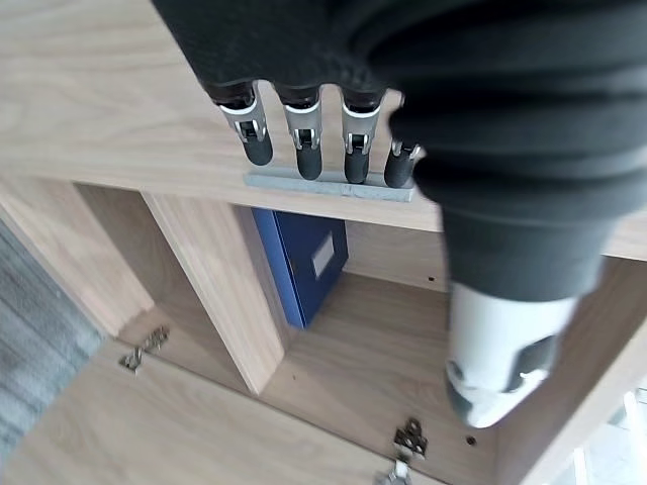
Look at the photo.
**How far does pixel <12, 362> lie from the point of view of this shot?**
Pixel <12, 362> sits about 60.0 cm away.

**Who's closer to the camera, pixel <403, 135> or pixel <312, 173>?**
It's pixel <403, 135>.

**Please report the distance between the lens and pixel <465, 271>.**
Close to 7.1 cm.

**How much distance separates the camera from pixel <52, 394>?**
About 65.0 cm.

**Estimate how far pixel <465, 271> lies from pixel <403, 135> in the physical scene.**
About 3.2 cm.

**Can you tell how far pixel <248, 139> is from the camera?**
It's 15.9 cm away.

